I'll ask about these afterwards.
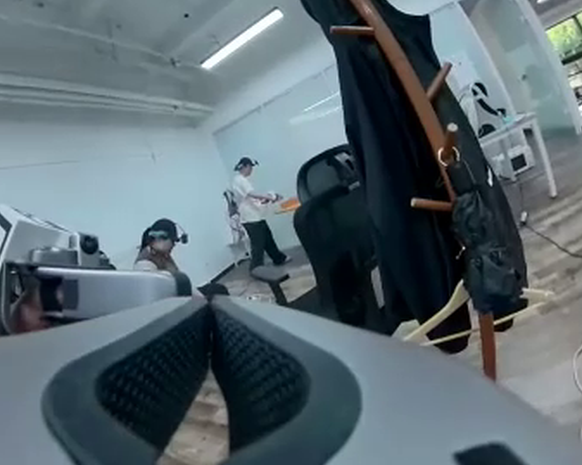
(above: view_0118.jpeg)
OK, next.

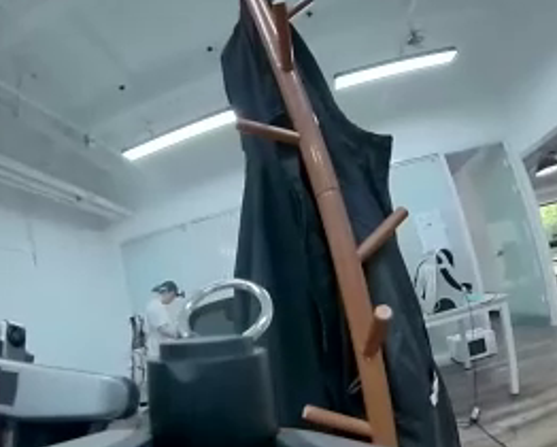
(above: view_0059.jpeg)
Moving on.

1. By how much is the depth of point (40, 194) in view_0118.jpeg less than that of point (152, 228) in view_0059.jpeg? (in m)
2.34 m
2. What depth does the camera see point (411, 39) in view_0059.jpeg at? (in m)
2.61 m
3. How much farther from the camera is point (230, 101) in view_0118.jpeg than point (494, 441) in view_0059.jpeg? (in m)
2.54 m
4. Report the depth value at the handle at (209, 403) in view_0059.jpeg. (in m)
0.08 m
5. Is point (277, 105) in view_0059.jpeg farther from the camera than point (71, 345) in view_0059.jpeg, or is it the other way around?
point (71, 345) in view_0059.jpeg
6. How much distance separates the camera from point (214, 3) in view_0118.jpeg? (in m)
2.59 m
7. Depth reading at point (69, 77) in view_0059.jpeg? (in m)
2.87 m
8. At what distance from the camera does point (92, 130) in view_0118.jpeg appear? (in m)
2.47 m
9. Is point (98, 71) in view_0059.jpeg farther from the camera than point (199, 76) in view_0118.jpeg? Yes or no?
no
